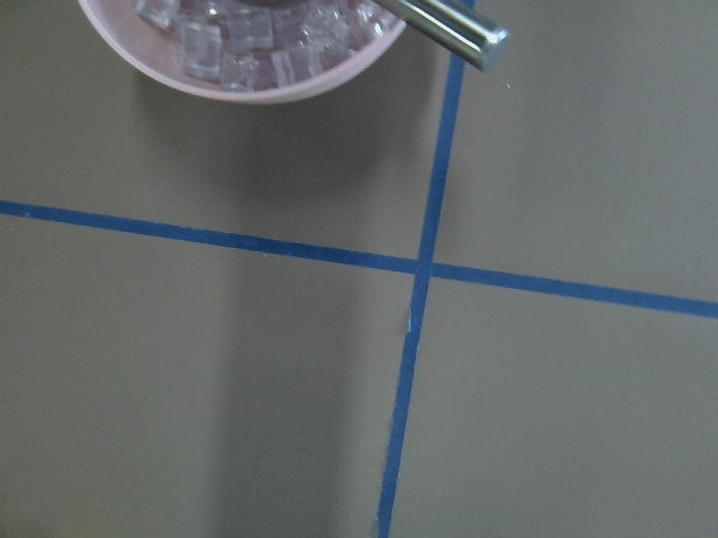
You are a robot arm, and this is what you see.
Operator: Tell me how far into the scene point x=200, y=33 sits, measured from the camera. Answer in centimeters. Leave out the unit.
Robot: 30.8
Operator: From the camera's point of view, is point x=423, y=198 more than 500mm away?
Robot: no
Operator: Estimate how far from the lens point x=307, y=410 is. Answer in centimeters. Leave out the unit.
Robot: 36.5
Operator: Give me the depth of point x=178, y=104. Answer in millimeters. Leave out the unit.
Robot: 361
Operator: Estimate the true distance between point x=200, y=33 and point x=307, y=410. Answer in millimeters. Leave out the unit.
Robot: 254
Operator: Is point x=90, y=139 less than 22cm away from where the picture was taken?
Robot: no
